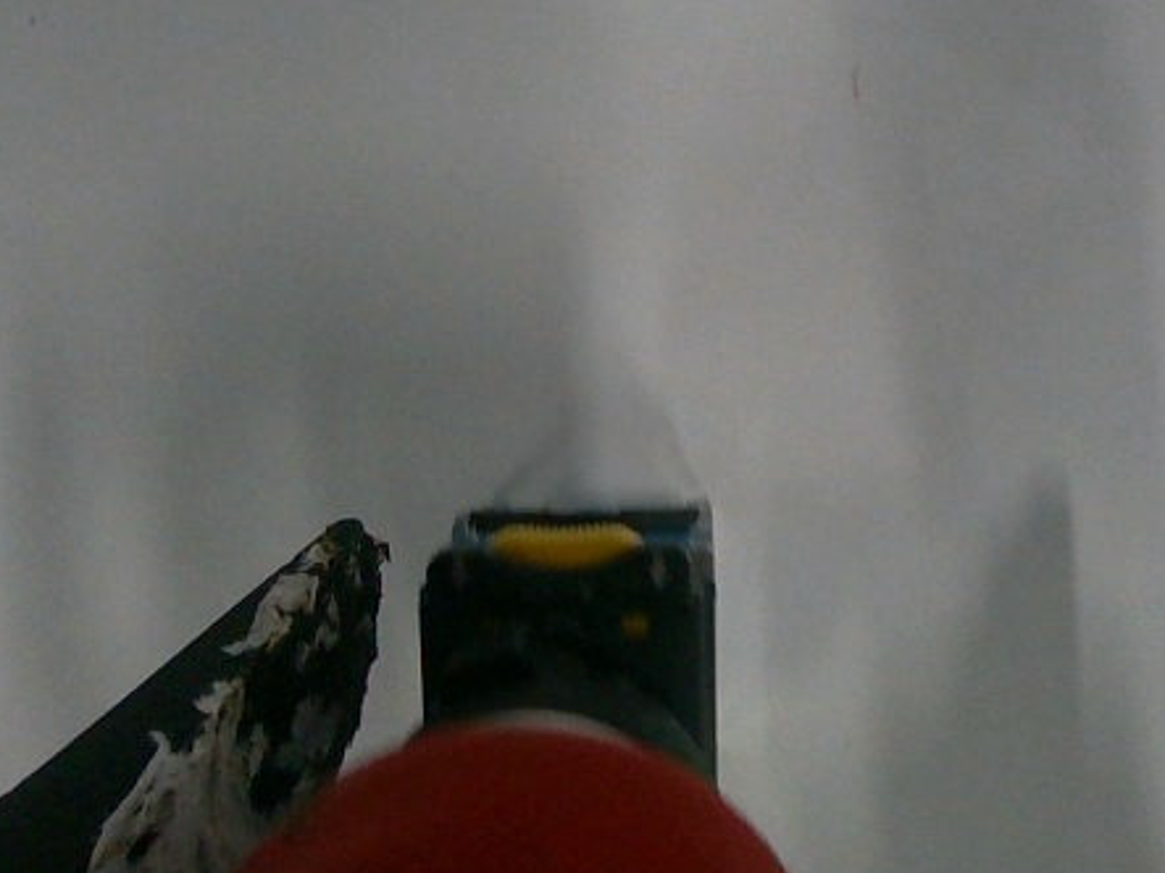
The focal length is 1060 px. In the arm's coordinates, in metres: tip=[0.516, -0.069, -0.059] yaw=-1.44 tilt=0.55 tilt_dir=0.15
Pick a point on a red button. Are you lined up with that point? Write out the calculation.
Red button: pixel (516, 826)
Spot straight below the gripper: (813, 516)
Error right in the picture ≈ -0.020 m
Error up in the picture ≈ -0.006 m
Picture right, in the arm's axes = (cos(yaw), sin(yaw)) = (cos(-1.44), sin(-1.44)) = (0.130, -0.991)
Picture up, in the arm's axes = (-sin(yaw), cos(yaw)) = (0.991, 0.130)
Move = error right × picture right + error up × picture up = -0.020 × (0.130, -0.991) + (-0.006) × (0.991, 0.130) = (-0.009, 0.019) m
Target = tip + move = (0.516, -0.069) + (-0.009, 0.019) = (0.507, -0.050) m
Distance to move = √((-0.009)² + 0.019²) = 0.021 m
Lined up (within 0.02 m)? 0.021 ≥ 0.02, so no
